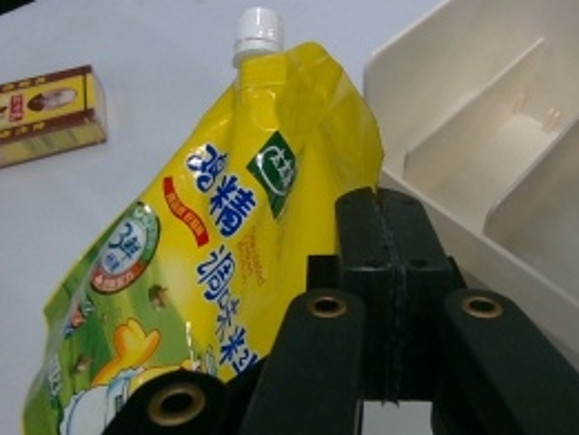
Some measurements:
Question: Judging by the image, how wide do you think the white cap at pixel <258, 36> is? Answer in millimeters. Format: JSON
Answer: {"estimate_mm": 19}

